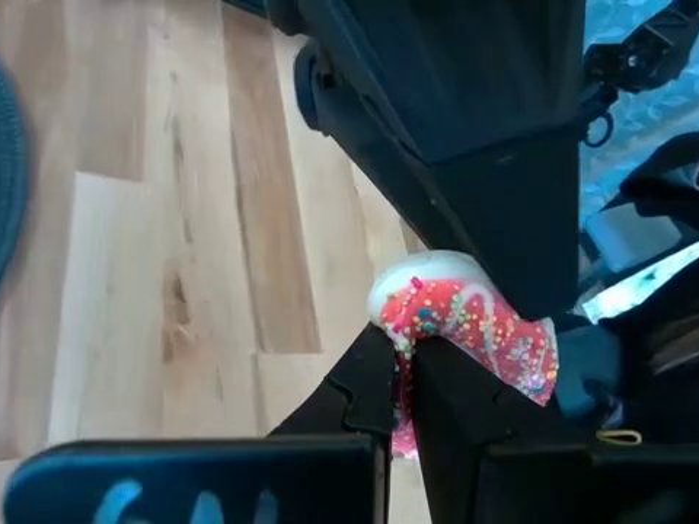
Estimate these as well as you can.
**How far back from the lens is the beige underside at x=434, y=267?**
0.100 metres

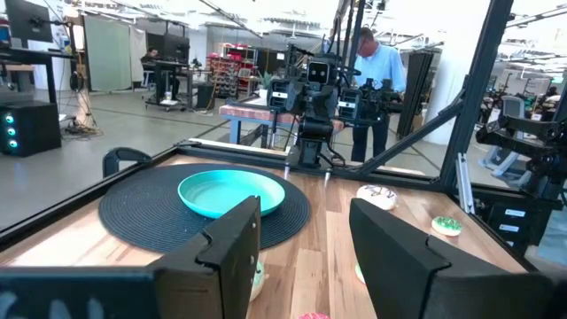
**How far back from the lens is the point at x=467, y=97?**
0.668 metres

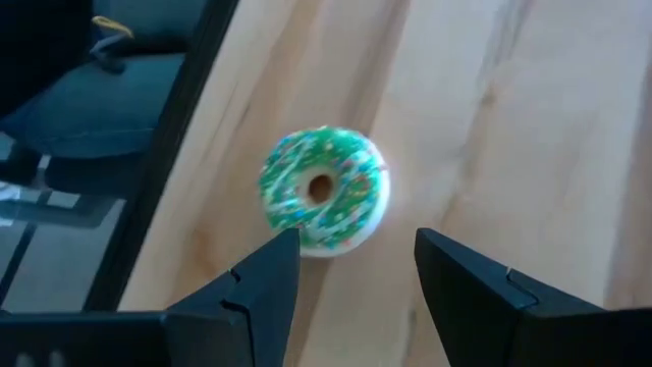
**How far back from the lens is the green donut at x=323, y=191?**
0.125 metres

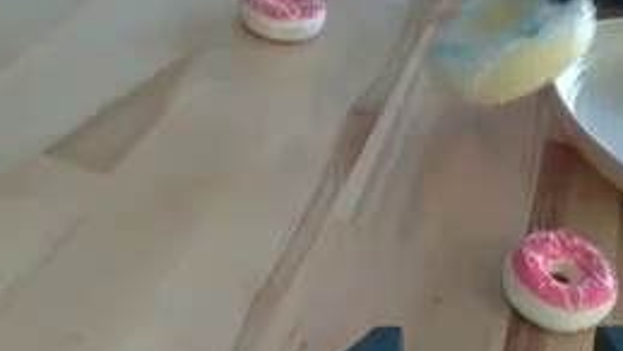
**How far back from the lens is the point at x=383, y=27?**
0.489 metres

